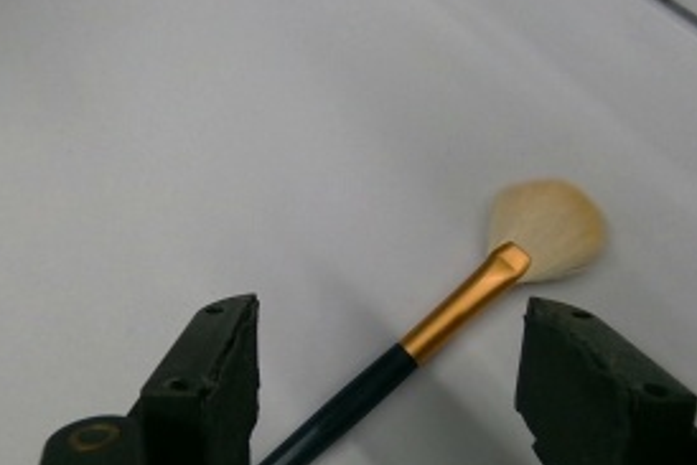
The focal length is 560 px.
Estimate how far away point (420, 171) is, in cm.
14.2
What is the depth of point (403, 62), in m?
0.151
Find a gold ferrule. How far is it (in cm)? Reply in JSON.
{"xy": [504, 262], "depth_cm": 12.5}
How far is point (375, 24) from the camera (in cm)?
15.6
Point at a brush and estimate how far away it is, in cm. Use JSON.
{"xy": [548, 224], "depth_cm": 12.4}
